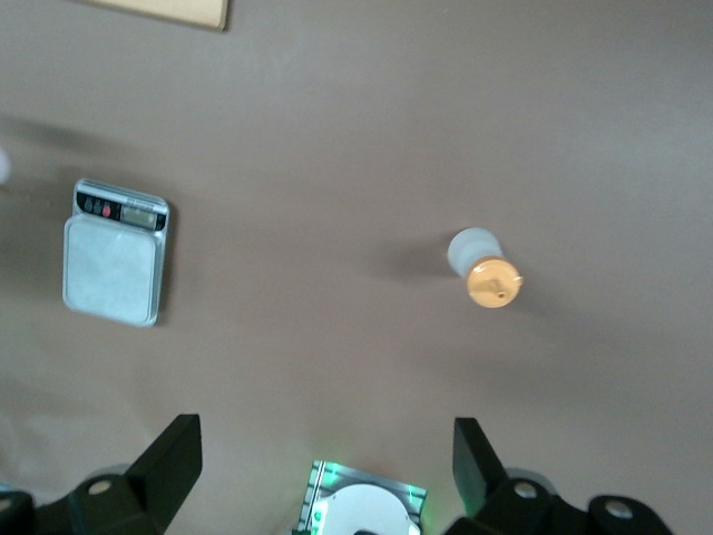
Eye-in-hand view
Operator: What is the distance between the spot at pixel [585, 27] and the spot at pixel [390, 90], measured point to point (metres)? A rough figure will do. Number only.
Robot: 0.25
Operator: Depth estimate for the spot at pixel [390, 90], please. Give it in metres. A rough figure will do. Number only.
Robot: 0.56
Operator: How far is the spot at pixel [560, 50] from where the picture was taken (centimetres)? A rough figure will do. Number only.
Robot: 53
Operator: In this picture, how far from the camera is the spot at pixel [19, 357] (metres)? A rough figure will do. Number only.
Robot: 0.74
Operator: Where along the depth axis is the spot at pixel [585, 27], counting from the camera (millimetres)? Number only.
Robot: 518
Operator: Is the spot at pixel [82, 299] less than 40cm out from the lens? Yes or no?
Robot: No.
